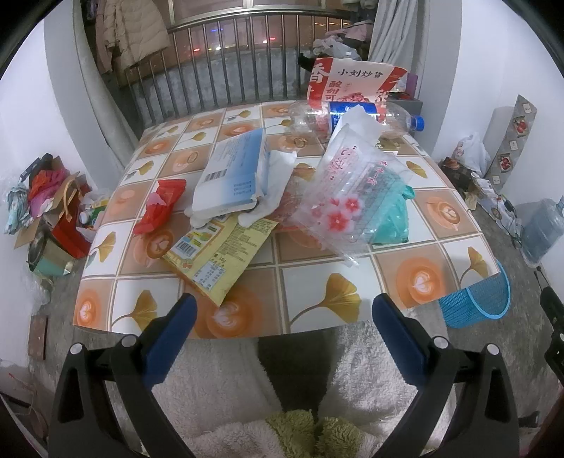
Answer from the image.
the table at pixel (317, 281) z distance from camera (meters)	0.206
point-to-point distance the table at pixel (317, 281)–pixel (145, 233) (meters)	0.228
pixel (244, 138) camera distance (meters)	0.280
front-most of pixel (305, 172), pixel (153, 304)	pixel (153, 304)
